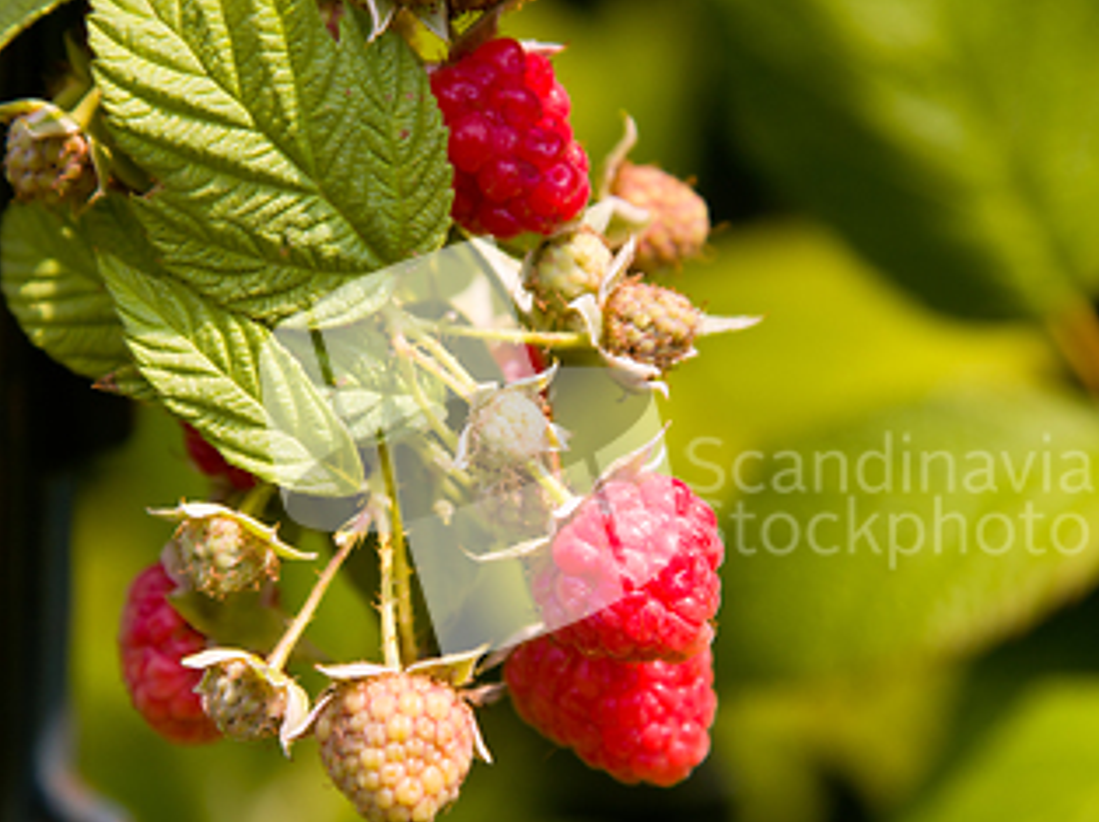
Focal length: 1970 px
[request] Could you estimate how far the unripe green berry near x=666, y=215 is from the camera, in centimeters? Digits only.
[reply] 18.3
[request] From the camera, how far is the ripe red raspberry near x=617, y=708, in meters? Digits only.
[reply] 0.175
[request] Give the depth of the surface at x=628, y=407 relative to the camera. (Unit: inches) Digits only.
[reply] 6.7
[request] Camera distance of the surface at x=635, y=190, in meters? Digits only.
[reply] 0.185
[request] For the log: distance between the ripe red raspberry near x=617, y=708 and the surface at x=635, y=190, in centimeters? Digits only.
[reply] 4.8
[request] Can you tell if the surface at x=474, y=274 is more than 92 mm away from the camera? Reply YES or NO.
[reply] YES
